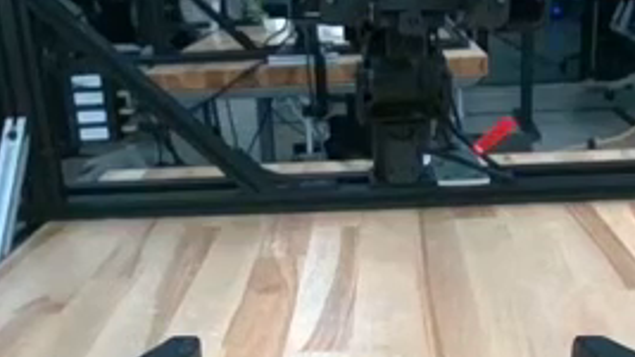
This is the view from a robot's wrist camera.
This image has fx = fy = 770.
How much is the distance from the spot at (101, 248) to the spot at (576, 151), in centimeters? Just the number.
51.7
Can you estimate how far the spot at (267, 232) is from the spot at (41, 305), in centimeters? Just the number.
21.6
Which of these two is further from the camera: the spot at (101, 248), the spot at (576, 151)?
spot at (576, 151)
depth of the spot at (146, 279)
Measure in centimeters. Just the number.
63.3
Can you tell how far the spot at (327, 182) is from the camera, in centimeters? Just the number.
80.9
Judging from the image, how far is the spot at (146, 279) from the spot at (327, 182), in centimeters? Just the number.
24.5
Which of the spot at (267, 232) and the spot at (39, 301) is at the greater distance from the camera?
spot at (267, 232)
